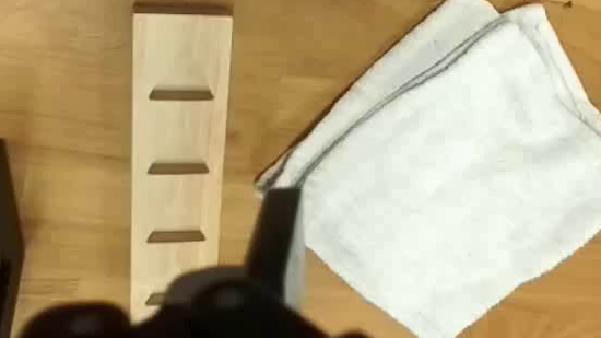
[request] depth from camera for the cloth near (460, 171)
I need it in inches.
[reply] 21.2 inches
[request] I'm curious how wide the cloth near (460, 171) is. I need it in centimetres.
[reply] 20.8 centimetres
